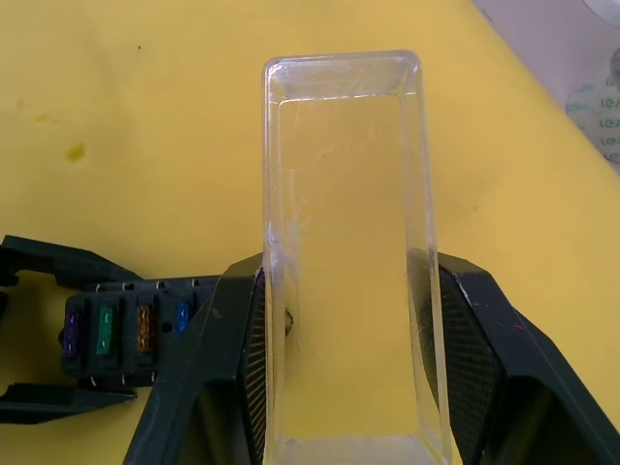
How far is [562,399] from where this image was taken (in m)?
0.056

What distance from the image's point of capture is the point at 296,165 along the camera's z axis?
0.096m

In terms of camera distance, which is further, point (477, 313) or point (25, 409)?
point (25, 409)

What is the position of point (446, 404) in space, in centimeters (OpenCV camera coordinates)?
(2.7, 3.4, 7.5)

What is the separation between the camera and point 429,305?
3.19 inches

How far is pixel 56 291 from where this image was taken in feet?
0.626

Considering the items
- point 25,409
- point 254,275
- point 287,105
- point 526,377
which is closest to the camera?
point 526,377

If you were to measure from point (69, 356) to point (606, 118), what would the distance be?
0.384 m

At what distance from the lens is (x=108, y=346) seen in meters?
0.161

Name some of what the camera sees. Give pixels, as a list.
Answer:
- clear cover [348,252]

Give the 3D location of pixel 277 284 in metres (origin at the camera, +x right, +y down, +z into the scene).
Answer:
(-0.007, 0.012, 0.086)

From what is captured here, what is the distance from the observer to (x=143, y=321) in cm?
16.6

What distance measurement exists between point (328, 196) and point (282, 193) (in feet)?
0.037

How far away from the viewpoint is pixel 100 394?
166 mm

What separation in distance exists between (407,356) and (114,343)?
5.31 inches

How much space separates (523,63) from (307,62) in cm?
29.5

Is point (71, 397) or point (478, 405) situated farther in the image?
point (71, 397)

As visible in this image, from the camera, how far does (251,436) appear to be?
0.067m
